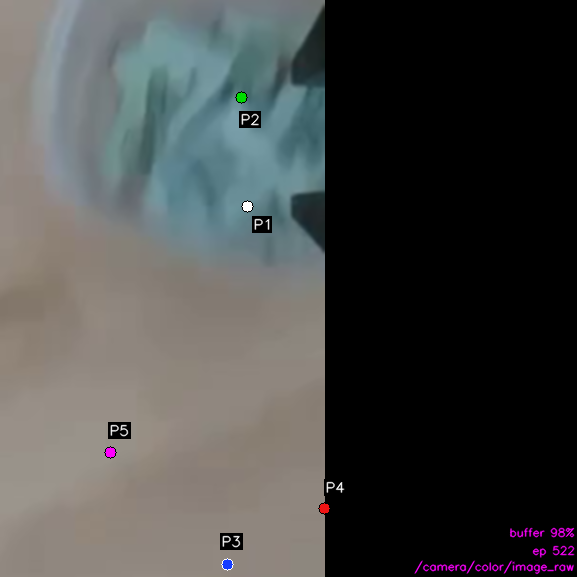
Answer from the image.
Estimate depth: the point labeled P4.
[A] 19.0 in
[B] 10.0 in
B
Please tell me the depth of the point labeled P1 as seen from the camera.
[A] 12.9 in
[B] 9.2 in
B
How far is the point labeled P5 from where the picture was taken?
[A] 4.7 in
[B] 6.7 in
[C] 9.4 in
C
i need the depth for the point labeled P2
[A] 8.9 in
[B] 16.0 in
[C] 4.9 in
A
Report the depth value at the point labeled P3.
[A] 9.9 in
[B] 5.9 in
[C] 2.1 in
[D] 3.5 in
A
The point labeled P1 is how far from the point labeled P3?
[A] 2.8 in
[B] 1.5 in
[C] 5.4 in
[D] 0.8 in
C
